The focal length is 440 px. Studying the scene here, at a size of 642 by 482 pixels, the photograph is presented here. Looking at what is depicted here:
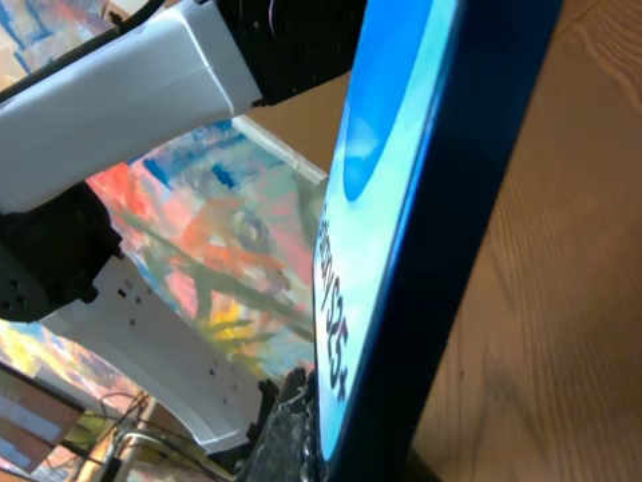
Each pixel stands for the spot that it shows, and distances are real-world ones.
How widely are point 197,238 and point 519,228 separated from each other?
79.4cm

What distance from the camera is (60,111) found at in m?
0.217

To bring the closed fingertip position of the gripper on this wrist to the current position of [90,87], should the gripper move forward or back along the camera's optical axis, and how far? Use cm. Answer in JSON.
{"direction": "forward", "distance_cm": 11.5}

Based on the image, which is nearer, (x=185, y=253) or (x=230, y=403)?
(x=230, y=403)

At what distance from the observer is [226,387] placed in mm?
372

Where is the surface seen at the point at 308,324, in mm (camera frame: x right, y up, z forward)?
(-36, -237, 1233)

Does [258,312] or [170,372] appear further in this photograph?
[258,312]

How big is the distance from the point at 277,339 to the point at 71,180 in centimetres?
110.3

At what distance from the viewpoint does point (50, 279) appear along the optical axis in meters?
0.270

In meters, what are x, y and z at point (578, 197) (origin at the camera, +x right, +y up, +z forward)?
(0.260, 0.044, 0.438)

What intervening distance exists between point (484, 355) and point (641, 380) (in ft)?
0.464

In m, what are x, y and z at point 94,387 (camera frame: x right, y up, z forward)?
(-0.799, -0.516, 1.512)

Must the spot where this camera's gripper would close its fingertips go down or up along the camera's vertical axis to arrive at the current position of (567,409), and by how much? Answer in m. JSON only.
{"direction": "down", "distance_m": 0.094}

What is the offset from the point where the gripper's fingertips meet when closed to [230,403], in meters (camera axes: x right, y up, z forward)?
(-0.076, -0.105, 0.275)

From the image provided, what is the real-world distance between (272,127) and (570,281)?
0.598 metres

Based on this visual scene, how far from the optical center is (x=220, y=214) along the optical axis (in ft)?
3.329

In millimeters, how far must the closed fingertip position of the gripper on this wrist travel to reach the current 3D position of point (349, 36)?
151

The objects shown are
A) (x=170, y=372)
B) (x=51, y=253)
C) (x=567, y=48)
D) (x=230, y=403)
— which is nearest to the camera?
(x=51, y=253)

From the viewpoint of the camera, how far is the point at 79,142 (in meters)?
0.226

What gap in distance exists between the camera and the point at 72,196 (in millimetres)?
290

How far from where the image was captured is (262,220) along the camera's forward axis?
1008mm

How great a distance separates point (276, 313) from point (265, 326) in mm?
71

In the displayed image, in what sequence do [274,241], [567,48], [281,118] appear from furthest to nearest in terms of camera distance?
[274,241] > [281,118] > [567,48]

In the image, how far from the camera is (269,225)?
1015mm

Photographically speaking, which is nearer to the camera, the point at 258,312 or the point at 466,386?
the point at 466,386

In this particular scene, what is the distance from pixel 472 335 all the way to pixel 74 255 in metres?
0.376

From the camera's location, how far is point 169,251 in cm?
111.5
